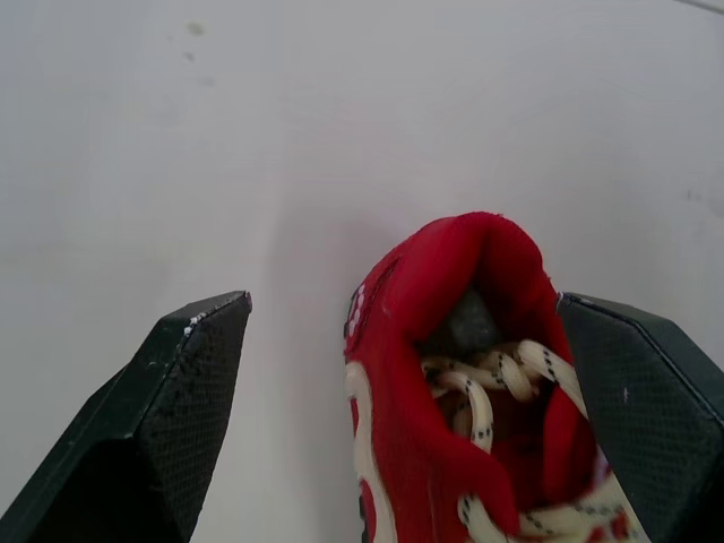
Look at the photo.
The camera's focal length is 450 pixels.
Is the spot at pixel [460, 447] less than 21 cm out from the lens? Write 1 for yes and 0 for no.

1

Can you tell how far the spot at pixel [381, 328] is from the camera, in cm?

The camera is 11.6 cm from the spot at pixel [381, 328].

closer one? the spot at pixel [680, 488] / the spot at pixel [482, 522]

Going with the spot at pixel [680, 488].

From the camera's point of view, which is nearer: the spot at pixel [301, 482] or the spot at pixel [79, 425]?

The spot at pixel [79, 425] is the nearer one.

